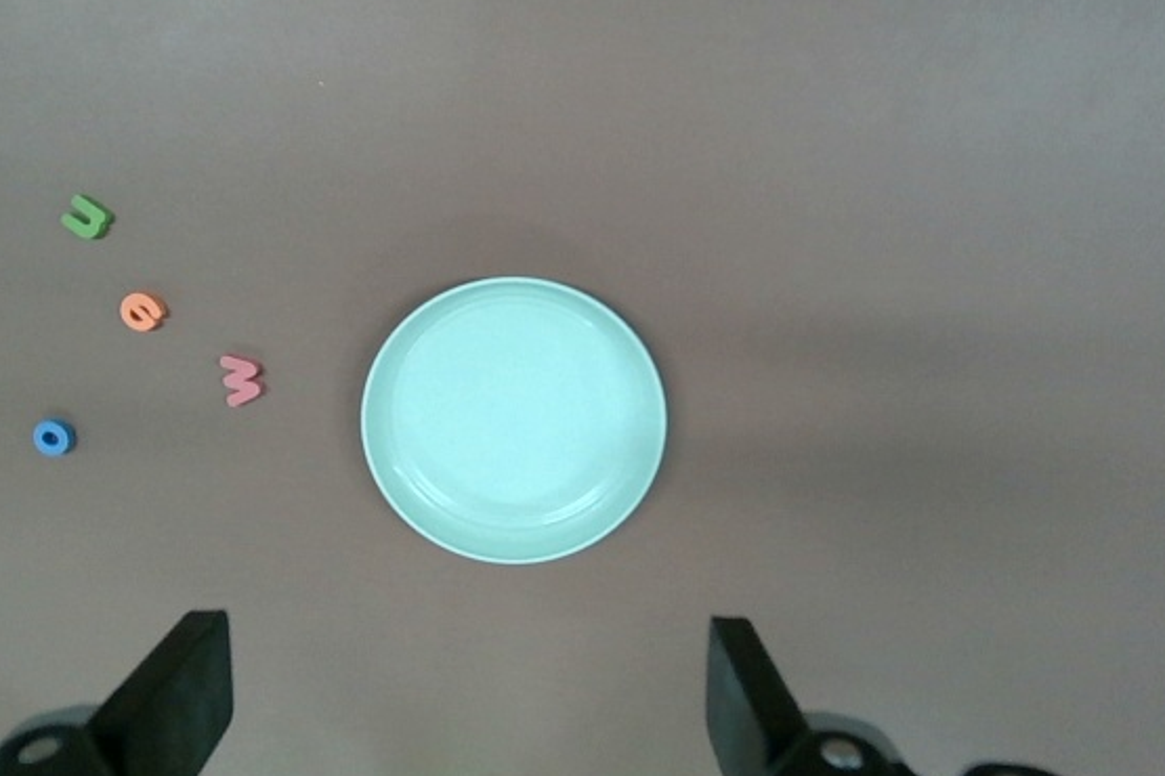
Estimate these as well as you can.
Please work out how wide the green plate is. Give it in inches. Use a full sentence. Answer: Edge to edge, the green plate spans 7.9 inches.
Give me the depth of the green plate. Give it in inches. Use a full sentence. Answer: The depth of the green plate is 21.8 inches.
